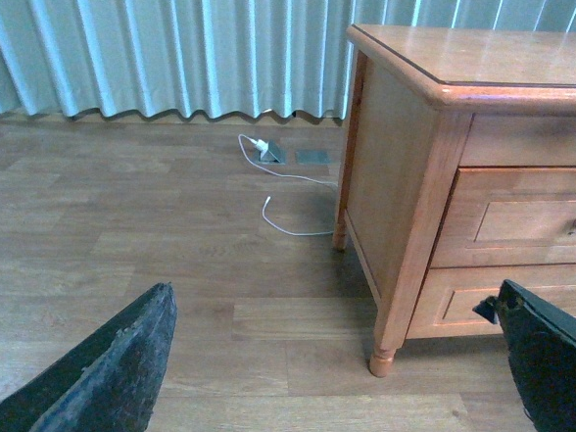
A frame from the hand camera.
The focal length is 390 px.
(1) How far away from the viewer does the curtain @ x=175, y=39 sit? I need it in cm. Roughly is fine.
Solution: 149 cm
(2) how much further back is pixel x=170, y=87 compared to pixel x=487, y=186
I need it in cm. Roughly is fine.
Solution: 116 cm
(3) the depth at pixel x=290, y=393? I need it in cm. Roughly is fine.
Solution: 65 cm
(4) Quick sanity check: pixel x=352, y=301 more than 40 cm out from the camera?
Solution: Yes
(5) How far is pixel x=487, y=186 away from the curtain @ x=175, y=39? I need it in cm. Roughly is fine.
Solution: 138 cm
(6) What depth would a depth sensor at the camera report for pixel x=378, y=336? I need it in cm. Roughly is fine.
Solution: 63 cm
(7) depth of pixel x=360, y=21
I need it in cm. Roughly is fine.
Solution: 151 cm
